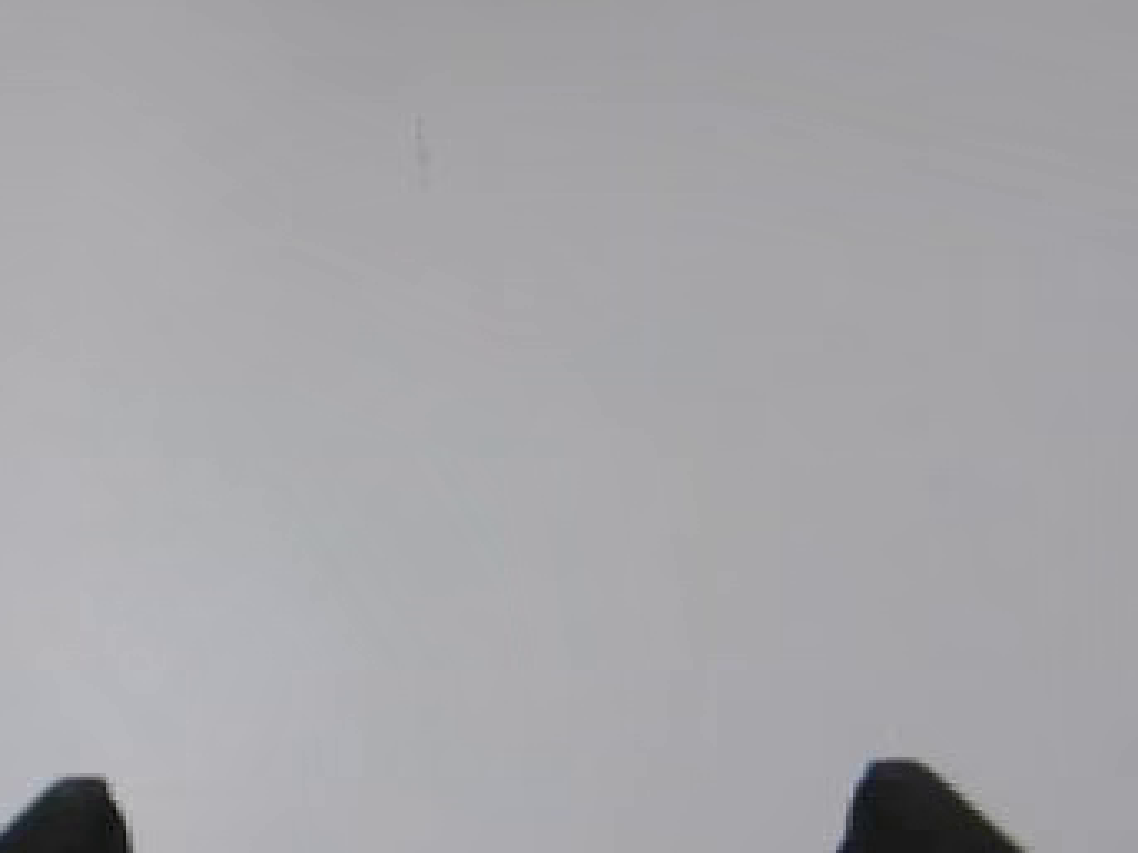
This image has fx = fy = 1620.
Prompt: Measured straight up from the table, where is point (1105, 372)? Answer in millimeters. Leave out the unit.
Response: 0

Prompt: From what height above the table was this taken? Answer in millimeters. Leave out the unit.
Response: 316

